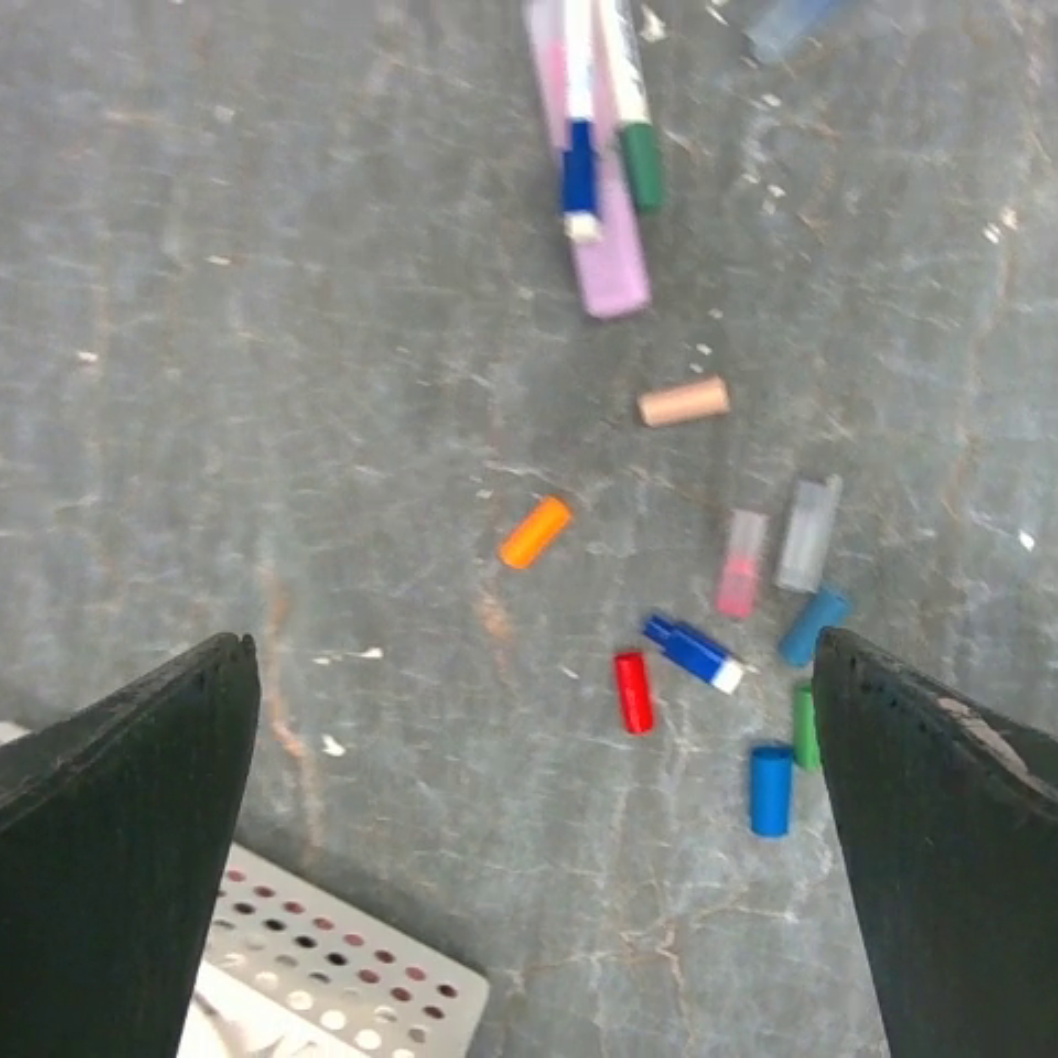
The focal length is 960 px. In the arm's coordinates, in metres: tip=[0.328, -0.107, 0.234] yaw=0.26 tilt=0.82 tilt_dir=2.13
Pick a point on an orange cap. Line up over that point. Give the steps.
Orange cap: at (545, 523)
Going straight down, the gripper lands at: (717, 520)
Gap right in the image ≈ -0.066 m
Gap up in the image ≈ -0.001 m
Image right, in the arm's axes = (cos(yaw), sin(yaw)) = (cos(0.26), sin(0.26)) = (0.966, 0.257)
Image up, in the arm's axes = (-sin(yaw), cos(yaw)) = (-0.257, 0.966)
Move = gap right * image right + gap up * image up = -0.066 * (0.966, 0.257) + (-0.001) * (-0.257, 0.966) = (-0.063, -0.018) m
New position = tip + move = (0.328, -0.107) + (-0.063, -0.018) = (0.265, -0.125) m
Distance to move = sqrt((-0.063)^2 + (-0.018)^2) = 0.066 m
Lined up to begin with (within 0.02 m)? 0.066 >= 0.02, so no
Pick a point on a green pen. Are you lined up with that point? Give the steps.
Green pen: at (629, 142)
Going straight down, the gripper lands at: (717, 520)
Gap right in the image ≈ -0.031 m
Gap up in the image ≈ 0.138 m
Image right, in the arm's axes = (cos(yaw), sin(yaw)) = (cos(0.26), sin(0.26)) = (0.966, 0.257)
Image up, in the arm's axes = (-sin(yaw), cos(yaw)) = (-0.257, 0.966)
Move = gap right * image right + gap up * image up = -0.031 * (0.966, 0.257) + 0.138 * (-0.257, 0.966) = (-0.065, 0.125) m
New position = tip + move = (0.328, -0.107) + (-0.065, 0.125) = (0.263, 0.018) m
Distance to move = sqrt((-0.065)^2 + 0.125^2) = 0.141 m
Lined up (within 0.02 m)? 0.141 >= 0.02, so no
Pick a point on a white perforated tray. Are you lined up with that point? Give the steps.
White perforated tray: at (325, 986)
Going straight down, the gripper lands at: (717, 520)
Gap right in the image ≈ -0.138 m
Gap up in the image ≈ -0.176 m
Image right, in the arm's axes = (cos(yaw), sin(yaw)) = (cos(0.26), sin(0.26)) = (0.966, 0.257)
Image up, in the arm's axes = (-sin(yaw), cos(yaw)) = (-0.257, 0.966)
Move = gap right * image right + gap up * image up = -0.138 * (0.966, 0.257) + (-0.176) * (-0.257, 0.966) = (-0.088, -0.205) m
New position = tip + move = (0.328, -0.107) + (-0.088, -0.205) = (0.240, -0.312) m
Distance to move = sqrt((-0.088)^2 + (-0.205)^2) = 0.223 m
Lined up (within 0.02 m)? 0.223 >= 0.02, so no
